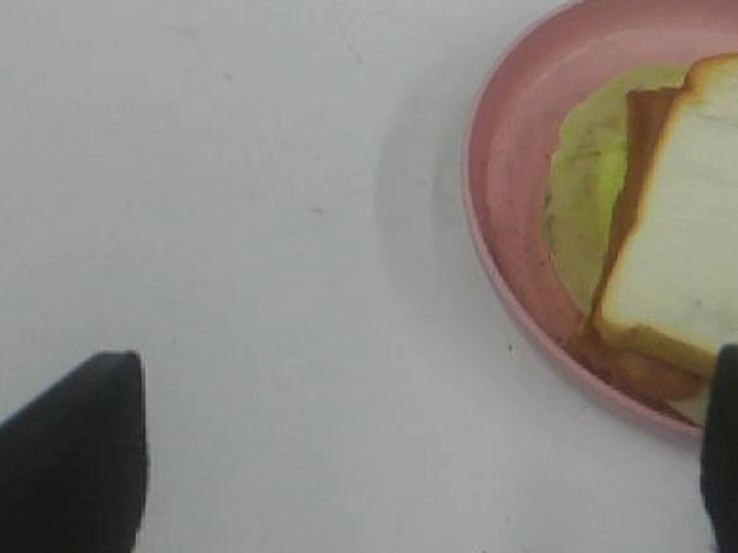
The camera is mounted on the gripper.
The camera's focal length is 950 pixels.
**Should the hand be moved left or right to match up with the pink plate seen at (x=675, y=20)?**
right

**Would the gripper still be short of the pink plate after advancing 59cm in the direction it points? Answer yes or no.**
no

